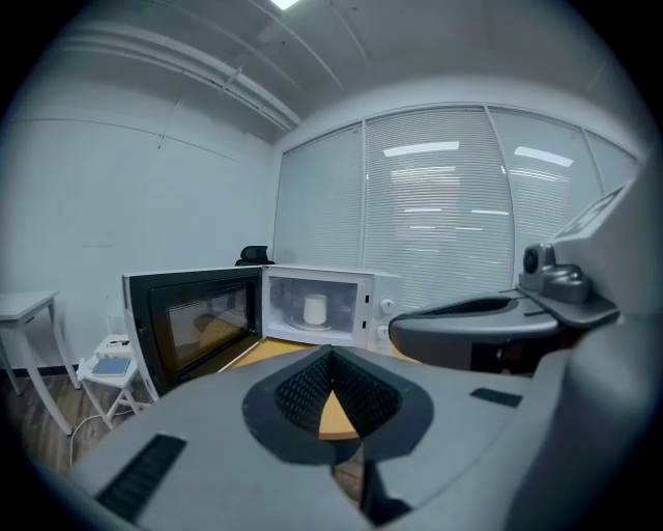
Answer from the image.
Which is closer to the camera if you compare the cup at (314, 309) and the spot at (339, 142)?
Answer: The cup at (314, 309).
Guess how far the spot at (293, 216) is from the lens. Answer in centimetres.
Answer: 170.2 cm.
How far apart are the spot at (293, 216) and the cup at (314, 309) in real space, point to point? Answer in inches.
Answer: 56.0 in.
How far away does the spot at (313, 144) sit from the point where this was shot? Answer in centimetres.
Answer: 154.4 cm.
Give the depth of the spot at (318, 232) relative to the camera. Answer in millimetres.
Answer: 1524 mm.
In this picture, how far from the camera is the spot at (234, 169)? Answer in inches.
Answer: 61.6 in.
